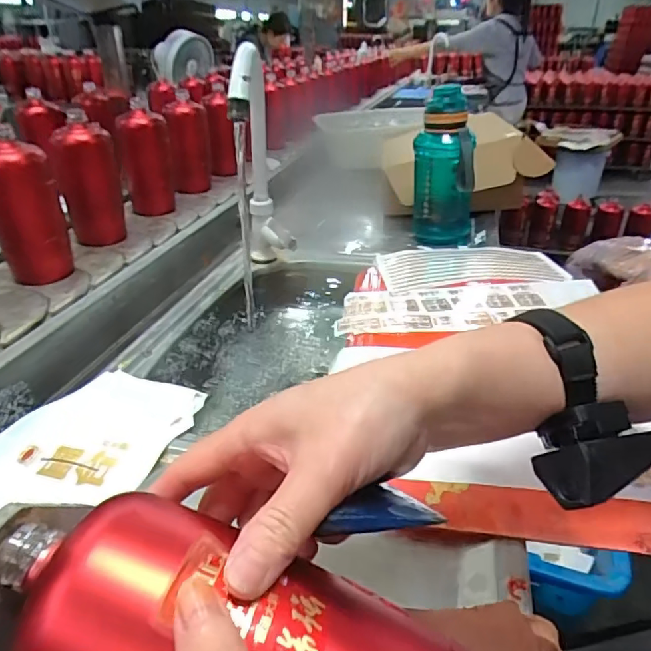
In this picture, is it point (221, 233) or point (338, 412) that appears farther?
point (221, 233)

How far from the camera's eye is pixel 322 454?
0.691 feet

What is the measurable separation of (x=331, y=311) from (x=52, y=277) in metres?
0.375

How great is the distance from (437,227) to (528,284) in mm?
213

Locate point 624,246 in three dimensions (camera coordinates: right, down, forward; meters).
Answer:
(0.853, -0.225, 1.470)

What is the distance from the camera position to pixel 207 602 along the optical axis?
0.565ft

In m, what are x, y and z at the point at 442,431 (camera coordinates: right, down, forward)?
(0.056, 0.051, 0.246)

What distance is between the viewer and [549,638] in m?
0.256

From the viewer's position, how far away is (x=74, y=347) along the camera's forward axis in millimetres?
567

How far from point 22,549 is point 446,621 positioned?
20.1cm

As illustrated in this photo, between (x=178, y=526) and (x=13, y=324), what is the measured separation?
46.1cm

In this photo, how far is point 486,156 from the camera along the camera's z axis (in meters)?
0.902

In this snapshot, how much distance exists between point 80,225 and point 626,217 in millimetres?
1782

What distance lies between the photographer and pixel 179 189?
1.021 m

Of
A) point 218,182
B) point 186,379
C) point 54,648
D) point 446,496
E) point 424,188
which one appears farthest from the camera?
point 218,182

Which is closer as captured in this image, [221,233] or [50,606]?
[50,606]

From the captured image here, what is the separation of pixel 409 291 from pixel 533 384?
408 mm

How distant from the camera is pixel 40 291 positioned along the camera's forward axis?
0.642 meters

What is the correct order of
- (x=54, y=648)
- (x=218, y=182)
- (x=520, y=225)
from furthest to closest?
(x=520, y=225), (x=218, y=182), (x=54, y=648)

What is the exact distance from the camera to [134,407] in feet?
1.581

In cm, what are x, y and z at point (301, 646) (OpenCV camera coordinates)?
(-0.8, 11.1, 17.9)

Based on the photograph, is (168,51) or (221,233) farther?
(168,51)

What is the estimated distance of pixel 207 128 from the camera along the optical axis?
98.9 cm
